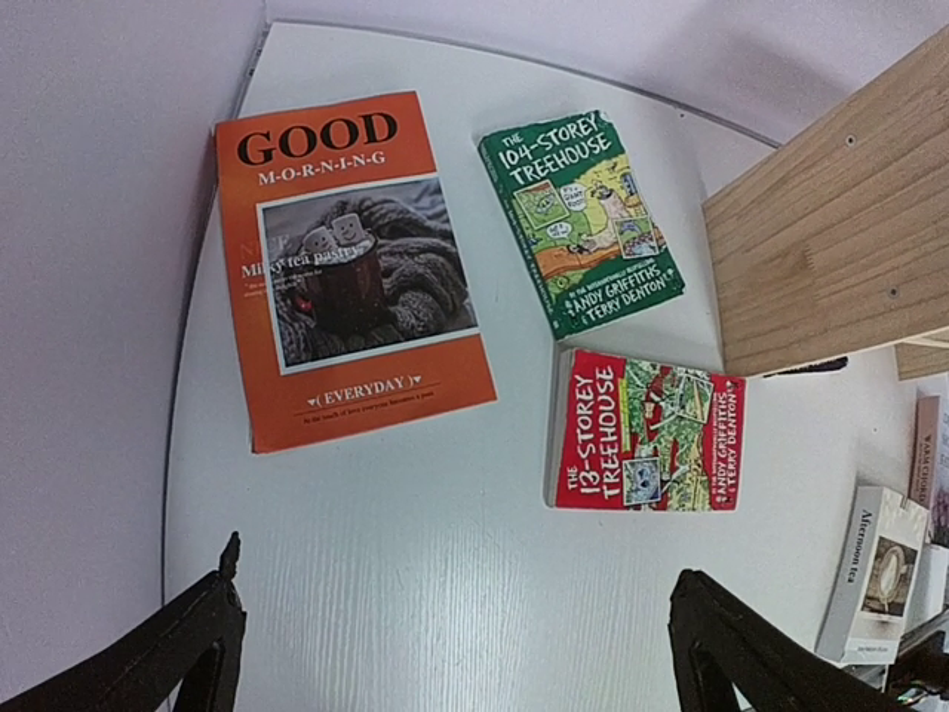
Is the green book at (x=601, y=266) or the orange book at (x=358, y=325) the nearer one?
the orange book
From this photo, how wide is the orange book at (x=358, y=325)?
approx. 0.174m
dist the green book at (x=601, y=266) to the orange book at (x=358, y=325)?
approx. 0.216m
